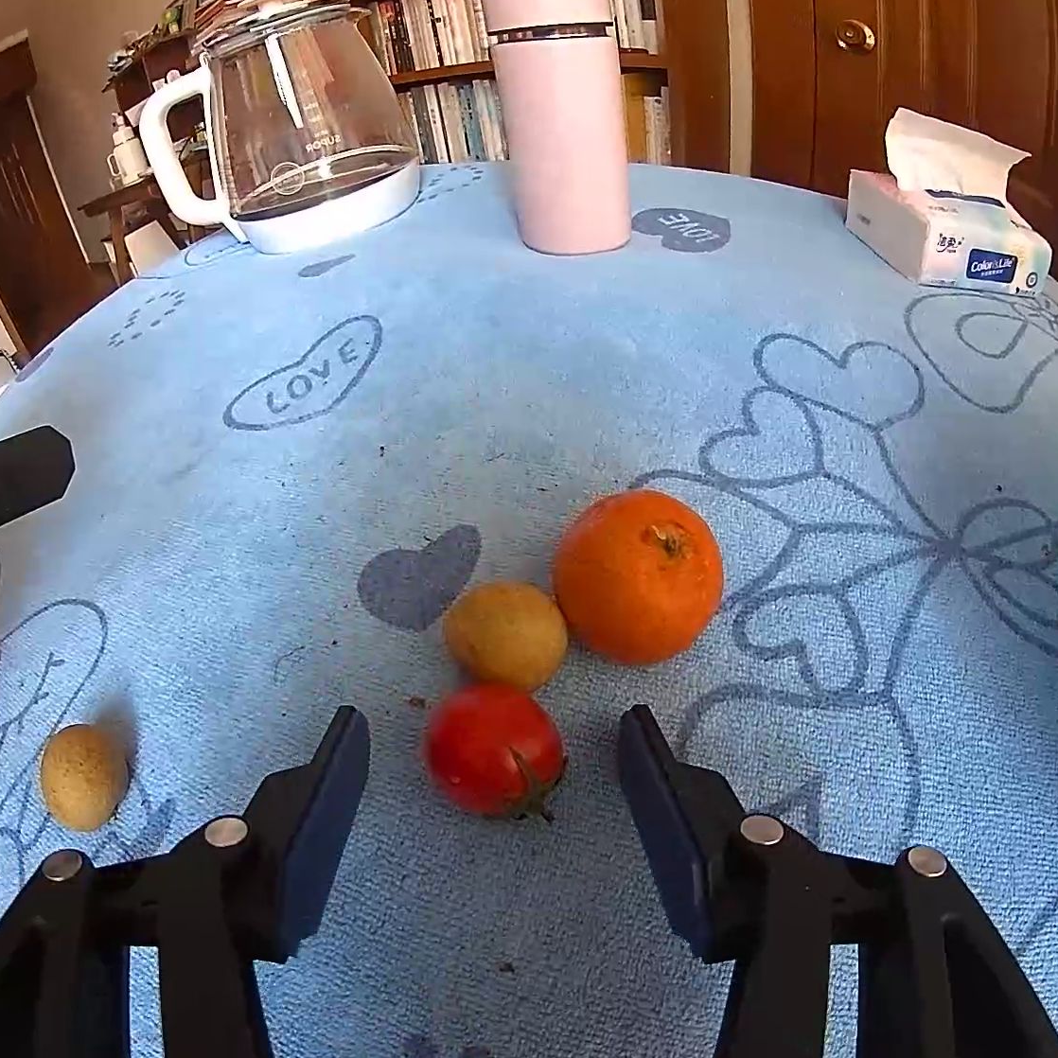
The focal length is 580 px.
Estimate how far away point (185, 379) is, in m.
0.253
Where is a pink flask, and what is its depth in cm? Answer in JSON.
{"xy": [587, 148], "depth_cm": 23.3}
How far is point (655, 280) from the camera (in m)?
0.249
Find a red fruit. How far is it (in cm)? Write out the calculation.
Location: (492, 749)
Edges: (424, 735), (565, 765)
Size in the image = √((565 − 424)² + (765 − 735)²) = 144 px
Real size ≈ 2.9 cm
Distance = focal length × real size / size in the image = 580 × 2.9 / 144 = 11.7 cm
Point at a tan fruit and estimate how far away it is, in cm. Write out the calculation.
Location: (502, 630)
Edges: (466, 592), (550, 676)
Size in the image = √((550 − 466)² + (676 − 592)²) = 119 px
Real size ≈ 2.7 cm
Distance = focal length × real size / size in the image = 580 × 2.7 / 119 = 13.2 cm
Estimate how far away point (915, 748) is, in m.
0.107
